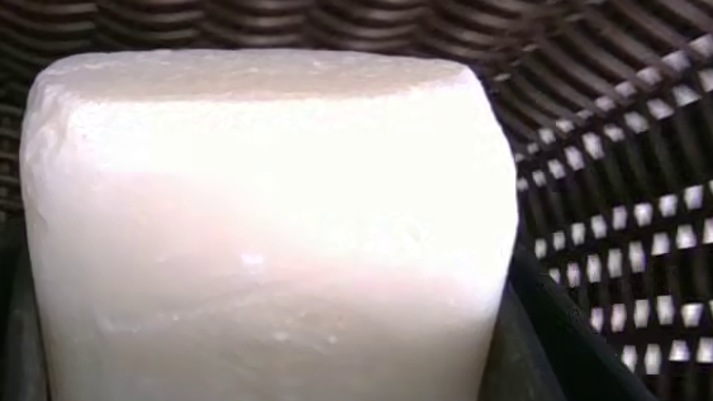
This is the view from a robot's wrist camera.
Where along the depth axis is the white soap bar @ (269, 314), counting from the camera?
I'd say 0.108 m.
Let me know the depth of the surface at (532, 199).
Approximately 0.228 m.
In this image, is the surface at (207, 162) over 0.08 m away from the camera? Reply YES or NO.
YES
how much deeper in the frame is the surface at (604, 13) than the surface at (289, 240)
That's about 0.072 m.
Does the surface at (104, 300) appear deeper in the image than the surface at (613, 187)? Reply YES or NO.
NO
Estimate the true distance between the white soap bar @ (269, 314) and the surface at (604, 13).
My estimate is 0.104 m.
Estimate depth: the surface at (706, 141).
That's 0.183 m.
